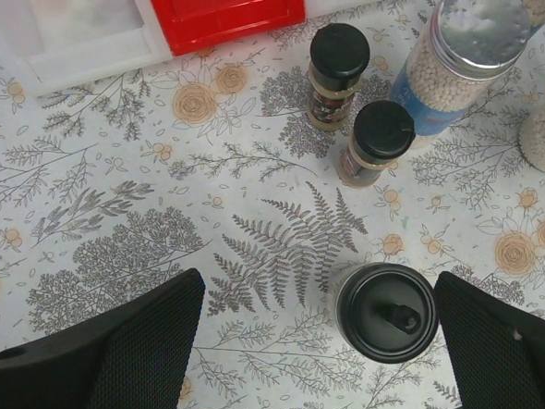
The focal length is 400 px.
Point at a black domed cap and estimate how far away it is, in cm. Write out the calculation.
Pixel: (339, 45)
Opposite edges: (311, 57), (369, 57)
Span in pixels = 369 - 311 = 58 px
Real span ≈ 3.9 cm
Depth = focal length × real span / span in pixels = 400 × 3.9 / 58 = 26.9 cm
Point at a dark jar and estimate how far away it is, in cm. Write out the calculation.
Pixel: (382, 133)
Opposite edges: (354, 124), (391, 163)
Span in pixels = √((391 - 354)² + (163 - 124)²) = 54 px
Real span ≈ 3.5 cm
Depth = focal length × real span / span in pixels = 400 × 3.5 / 54 = 25.9 cm
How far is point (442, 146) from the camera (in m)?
0.38
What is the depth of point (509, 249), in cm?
37.0
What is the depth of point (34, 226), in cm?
33.8
